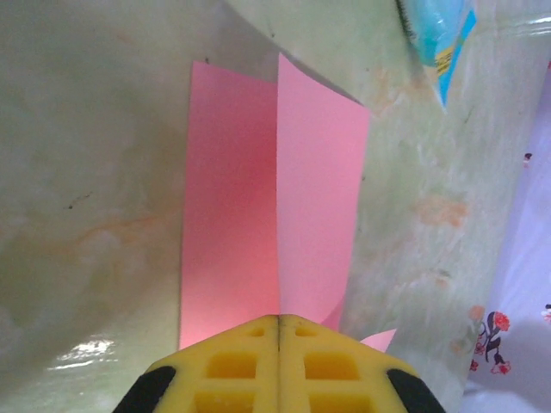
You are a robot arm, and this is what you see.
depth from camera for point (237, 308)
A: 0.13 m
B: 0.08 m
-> A
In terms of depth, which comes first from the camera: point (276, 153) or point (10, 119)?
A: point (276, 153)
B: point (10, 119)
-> B
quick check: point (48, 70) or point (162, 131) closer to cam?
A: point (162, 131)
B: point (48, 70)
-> B
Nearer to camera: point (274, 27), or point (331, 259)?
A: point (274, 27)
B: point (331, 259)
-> A
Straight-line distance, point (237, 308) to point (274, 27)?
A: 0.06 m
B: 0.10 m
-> B
